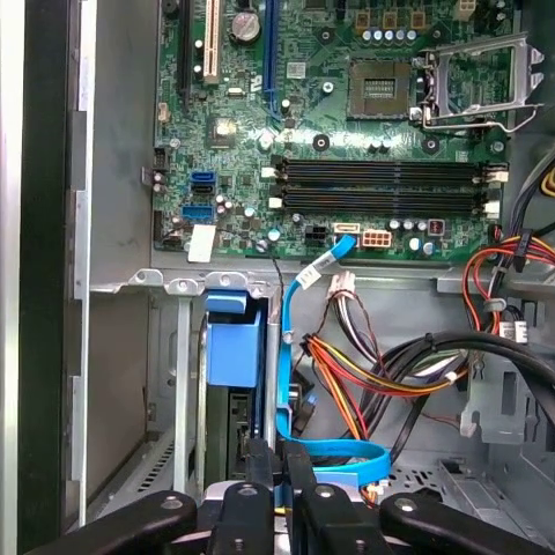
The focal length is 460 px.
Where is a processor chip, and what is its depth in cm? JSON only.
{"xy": [379, 83], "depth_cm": 32.2}
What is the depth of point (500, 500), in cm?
29.5
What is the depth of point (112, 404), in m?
0.280
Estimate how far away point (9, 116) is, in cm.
37.4
